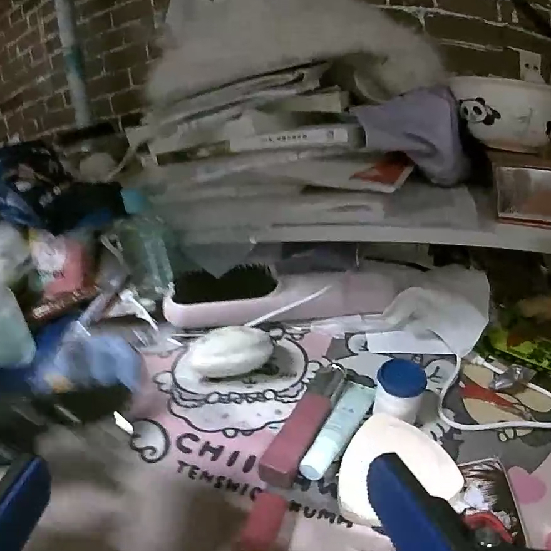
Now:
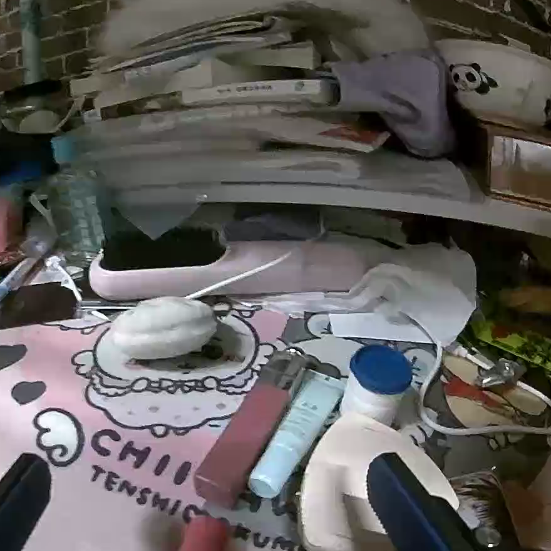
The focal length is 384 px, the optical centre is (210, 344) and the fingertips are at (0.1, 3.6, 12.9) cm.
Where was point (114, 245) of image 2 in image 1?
[184, 283]
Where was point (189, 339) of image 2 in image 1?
[250, 360]
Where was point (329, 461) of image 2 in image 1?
[361, 452]
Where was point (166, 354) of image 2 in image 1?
[233, 372]
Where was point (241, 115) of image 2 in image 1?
[282, 161]
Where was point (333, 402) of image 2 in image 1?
[367, 406]
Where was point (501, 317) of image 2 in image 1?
[520, 325]
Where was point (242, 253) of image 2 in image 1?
[291, 285]
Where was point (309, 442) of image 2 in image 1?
[346, 437]
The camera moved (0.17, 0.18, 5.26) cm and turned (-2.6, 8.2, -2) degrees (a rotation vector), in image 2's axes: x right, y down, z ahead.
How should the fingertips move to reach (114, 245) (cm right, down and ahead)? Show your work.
In image 1: (184, 283)
Lens distortion: too large to triangulate
Depth ≈ 25.3 cm
Right of the camera ≈ -6.6 cm
Down from the camera ≈ -6.8 cm
Offset = (right, down, depth) − fingertips = (-6.6, -6.8, 25.3) − (0.1, 3.6, 12.9) = (-6.7, -10.4, 12.4) cm
Would the fingertips close on that exact spot? no
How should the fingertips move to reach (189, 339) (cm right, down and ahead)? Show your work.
In image 1: (250, 360)
Lens distortion: small
With the camera's turn undone = (250, 360) rotated by (2.6, -8.2, 2) degrees = (195, 343)
Parallax in x = 195 − 189 = 6 px, too small to triangulate
Depth ≈ 19.8 cm
Right of the camera = (x − centre x) × depth ÷ focal length = (189 − 210) × 19.8 ÷ 384 = -1.1 cm
Down from the camera = (y − centre y) × depth ÷ focal length = (339 − 344) × 19.8 ÷ 384 = -0.3 cm
Offset = (right, down, depth) − fingertips = (-1.1, -0.3, 19.8) − (0.1, 3.6, 12.9) = (-1.2, -3.9, 6.9) cm
Would the fingertips close on that exact spot? no
